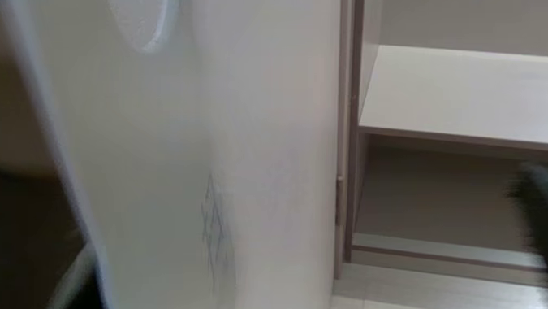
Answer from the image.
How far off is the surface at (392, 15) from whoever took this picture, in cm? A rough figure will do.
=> Somewhere near 151 cm.
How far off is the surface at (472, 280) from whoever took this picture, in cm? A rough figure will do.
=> Somewhere near 129 cm.
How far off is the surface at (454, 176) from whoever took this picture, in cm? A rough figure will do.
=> Somewhere near 158 cm.
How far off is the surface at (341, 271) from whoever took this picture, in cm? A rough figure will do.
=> Somewhere near 132 cm.
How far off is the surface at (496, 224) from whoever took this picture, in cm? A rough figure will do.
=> Somewhere near 140 cm.
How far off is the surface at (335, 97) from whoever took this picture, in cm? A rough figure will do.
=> Somewhere near 101 cm.
